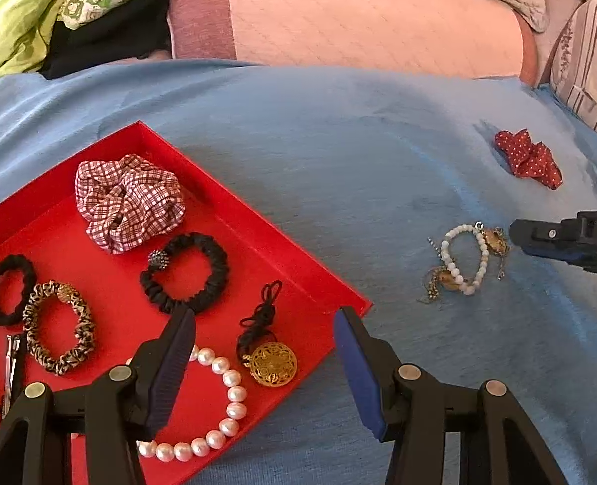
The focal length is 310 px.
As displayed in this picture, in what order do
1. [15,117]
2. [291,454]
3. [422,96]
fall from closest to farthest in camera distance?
[291,454] < [15,117] < [422,96]

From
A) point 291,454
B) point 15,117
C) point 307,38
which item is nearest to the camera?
point 291,454

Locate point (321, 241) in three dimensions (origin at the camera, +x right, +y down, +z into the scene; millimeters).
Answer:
(16, -1, 211)

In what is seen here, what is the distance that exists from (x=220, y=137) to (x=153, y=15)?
0.33 metres

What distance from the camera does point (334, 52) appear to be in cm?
43.0

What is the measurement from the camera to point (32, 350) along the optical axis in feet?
0.40

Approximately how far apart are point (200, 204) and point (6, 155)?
0.28 meters

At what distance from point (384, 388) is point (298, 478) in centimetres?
9.3

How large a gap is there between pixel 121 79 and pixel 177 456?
0.43 m

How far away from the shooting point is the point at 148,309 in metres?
0.16

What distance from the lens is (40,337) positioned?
135 mm

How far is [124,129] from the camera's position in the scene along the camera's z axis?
8.62 inches

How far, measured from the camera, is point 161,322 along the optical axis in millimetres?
160

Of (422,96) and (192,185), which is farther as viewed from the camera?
(422,96)

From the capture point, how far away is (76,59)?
1.105ft

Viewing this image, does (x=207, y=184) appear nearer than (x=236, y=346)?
No

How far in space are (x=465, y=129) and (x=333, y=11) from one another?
274mm

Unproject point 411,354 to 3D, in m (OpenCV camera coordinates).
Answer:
(0.069, 0.066, 0.166)

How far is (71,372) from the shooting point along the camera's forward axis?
129 millimetres

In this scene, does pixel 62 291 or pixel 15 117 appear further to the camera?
pixel 15 117

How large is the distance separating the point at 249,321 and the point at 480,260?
0.587 feet

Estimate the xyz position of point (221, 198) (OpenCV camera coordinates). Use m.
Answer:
(-0.050, -0.029, 0.194)

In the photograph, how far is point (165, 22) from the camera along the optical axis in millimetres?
384
